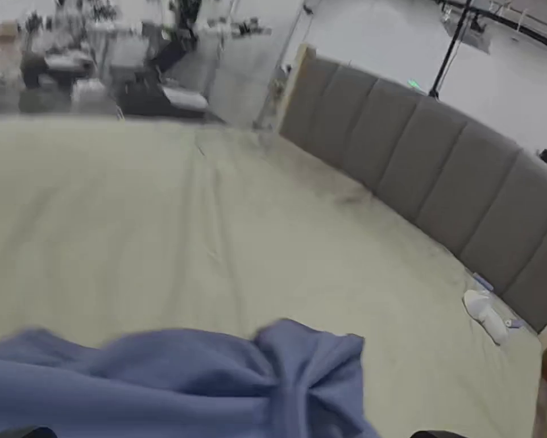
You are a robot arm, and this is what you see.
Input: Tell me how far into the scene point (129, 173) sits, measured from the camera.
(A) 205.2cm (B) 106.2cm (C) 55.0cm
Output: C
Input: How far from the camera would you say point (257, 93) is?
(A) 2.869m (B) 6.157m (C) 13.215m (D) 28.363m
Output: A
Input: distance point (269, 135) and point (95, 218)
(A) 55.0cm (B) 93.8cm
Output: B
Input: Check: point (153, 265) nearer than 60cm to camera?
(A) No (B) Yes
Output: B
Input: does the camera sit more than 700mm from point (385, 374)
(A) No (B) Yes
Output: A
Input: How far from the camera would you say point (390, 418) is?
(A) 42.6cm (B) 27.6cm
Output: B
